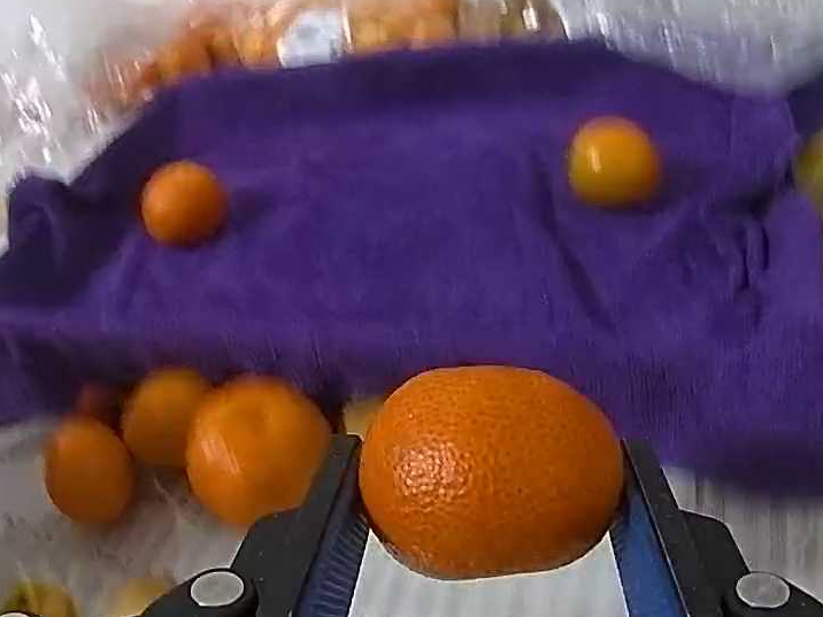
Identify whichever of the small tan-yellow round fruit at (613,164) and the orange at (491,470) lies farther from the camera. the small tan-yellow round fruit
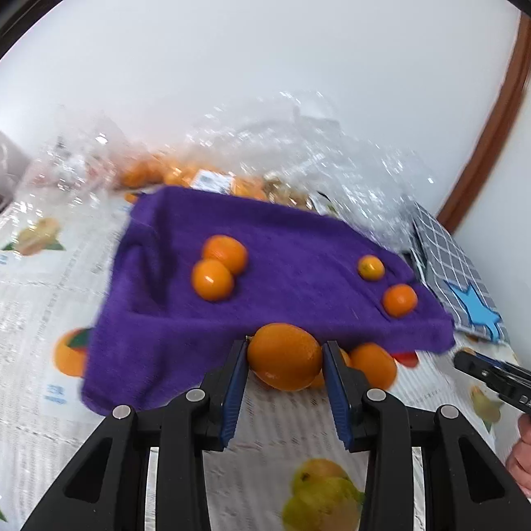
Identify whichever of the small orange at (212,281) and the larger orange at (285,356) lies farther from the camera. the small orange
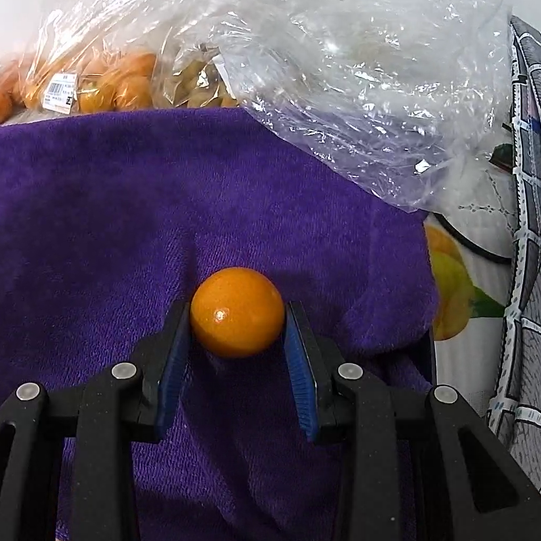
Identify whichever of the orange at (235,310) and the purple towel lies farther from the camera. the purple towel
